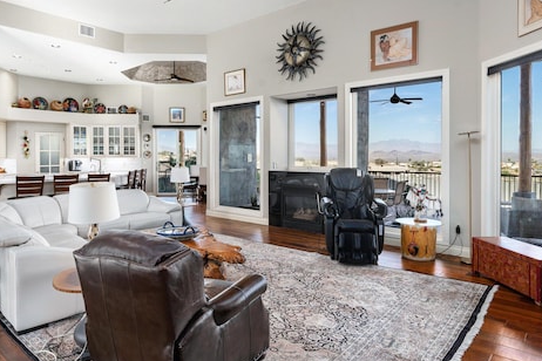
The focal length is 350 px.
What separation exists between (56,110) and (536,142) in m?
10.9

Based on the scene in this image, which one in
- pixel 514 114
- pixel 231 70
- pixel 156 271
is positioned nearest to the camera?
pixel 156 271

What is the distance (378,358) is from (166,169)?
9634 mm

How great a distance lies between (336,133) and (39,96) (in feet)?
27.9

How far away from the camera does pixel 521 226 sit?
13.0ft

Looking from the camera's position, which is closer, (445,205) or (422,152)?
(445,205)

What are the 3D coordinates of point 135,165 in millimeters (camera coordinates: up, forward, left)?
(471, 10610, 4199)

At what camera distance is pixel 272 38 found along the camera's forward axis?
20.2 ft

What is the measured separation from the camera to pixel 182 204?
16.3ft

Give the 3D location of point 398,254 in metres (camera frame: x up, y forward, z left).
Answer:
(-0.94, 4.60, -1.62)

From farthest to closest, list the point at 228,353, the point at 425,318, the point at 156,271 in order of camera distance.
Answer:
the point at 425,318 → the point at 228,353 → the point at 156,271

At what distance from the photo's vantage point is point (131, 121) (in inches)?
410

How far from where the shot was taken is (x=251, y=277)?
2035mm

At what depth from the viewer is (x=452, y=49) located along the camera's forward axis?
4.43 metres

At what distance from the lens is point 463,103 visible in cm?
440

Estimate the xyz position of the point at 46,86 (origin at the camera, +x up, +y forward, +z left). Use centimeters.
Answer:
(272, 962, 647)

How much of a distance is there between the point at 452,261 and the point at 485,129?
5.33 feet

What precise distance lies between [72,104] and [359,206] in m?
9.22

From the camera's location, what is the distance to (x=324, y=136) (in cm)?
635

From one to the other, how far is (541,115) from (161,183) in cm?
966

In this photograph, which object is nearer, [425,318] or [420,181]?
[425,318]

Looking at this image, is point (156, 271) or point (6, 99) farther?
point (6, 99)

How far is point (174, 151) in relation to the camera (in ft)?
36.0
